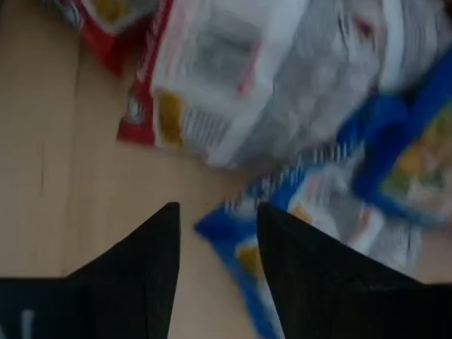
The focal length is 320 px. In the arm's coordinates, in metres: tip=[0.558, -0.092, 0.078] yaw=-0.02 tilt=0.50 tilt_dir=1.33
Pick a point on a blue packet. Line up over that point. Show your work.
Blue packet: pixel (244, 229)
Going straight down, the gripper lands at: (218, 219)
Offset right in the picture: about 0.009 m
Offset up in the picture: about -0.004 m
Picture right, in the arm's axes = (cos(yaw), sin(yaw)) = (cos(-0.02), sin(-0.02)) = (1.000, -0.020)
Picture up, in the arm's axes = (-sin(yaw), cos(yaw)) = (0.020, 1.000)
Move = offset right * picture right + offset up * picture up = 0.009 * (1.000, -0.020) + (-0.004) * (0.020, 1.000) = (0.009, -0.004) m
Target = tip + move = (0.558, -0.092) + (0.009, -0.004) = (0.567, -0.096) m
Distance to move = sqrt(0.009^2 + (-0.004)^2) = 0.010 m
Lined up to begin with (within 0.02 m)? 0.010 < 0.02, so yes
